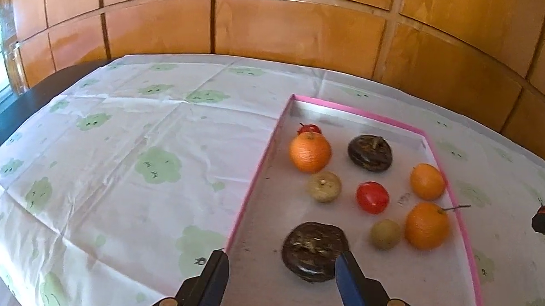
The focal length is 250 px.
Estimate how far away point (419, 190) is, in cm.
22.7
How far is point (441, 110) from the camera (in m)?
0.438
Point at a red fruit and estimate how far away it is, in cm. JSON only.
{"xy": [372, 197], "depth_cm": 20.0}
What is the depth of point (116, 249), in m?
0.164
